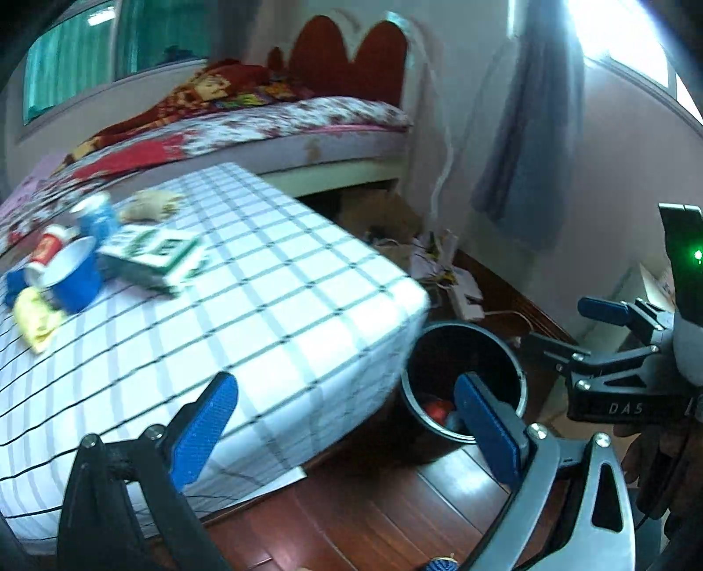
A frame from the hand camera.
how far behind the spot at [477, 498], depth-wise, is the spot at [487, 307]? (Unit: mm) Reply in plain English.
The spot at [487, 307] is more remote from the camera than the spot at [477, 498] by 427 mm.

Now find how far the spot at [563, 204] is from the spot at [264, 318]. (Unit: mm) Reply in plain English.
From the spot at [264, 318] to the spot at [563, 204] it is 701 mm.

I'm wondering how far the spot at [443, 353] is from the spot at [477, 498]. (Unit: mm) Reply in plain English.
Measured point to point, the spot at [477, 498] and the spot at [443, 353] are 358 mm apart.

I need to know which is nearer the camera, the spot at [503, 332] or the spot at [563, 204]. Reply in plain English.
Comparing how far the spot at [503, 332] and the spot at [563, 204] are from the camera, the nearer is the spot at [563, 204].

